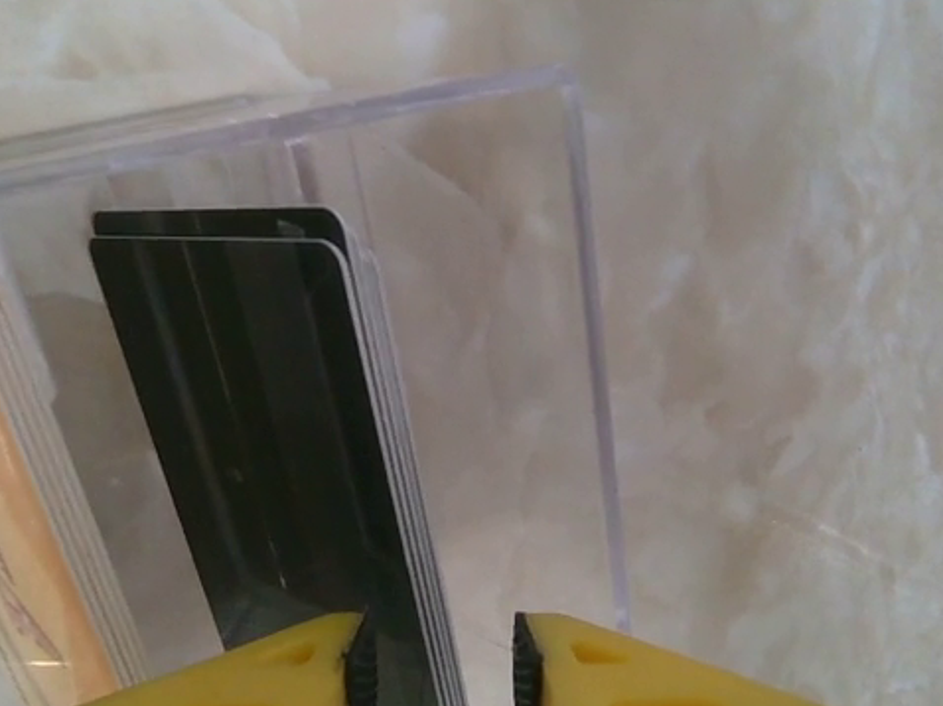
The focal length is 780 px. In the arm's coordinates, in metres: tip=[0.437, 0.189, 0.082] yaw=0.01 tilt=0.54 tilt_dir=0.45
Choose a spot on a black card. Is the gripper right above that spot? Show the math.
Black card: pixel (267, 448)
Where the gripper would land: (431, 633)
Error right in the picture ≈ -0.015 m
Error up in the picture ≈ 0.021 m
Picture right, in the arm's axes = (cos(yaw), sin(yaw)) = (cos(0.01), sin(0.01)) = (1.000, 0.010)
Picture up, in the arm's axes = (-sin(yaw), cos(yaw)) = (-0.010, 1.000)
Move = error right × picture right + error up × picture up = -0.015 × (1.000, 0.010) + 0.021 × (-0.010, 1.000) = (-0.015, 0.021) m
Target = tip + move = (0.437, 0.189) + (-0.015, 0.021) = (0.422, 0.210) m
Length of the move = √((-0.015)² + 0.021²) = 0.026 m
Lined up (within 0.02 m)? 0.026 ≥ 0.02, so no
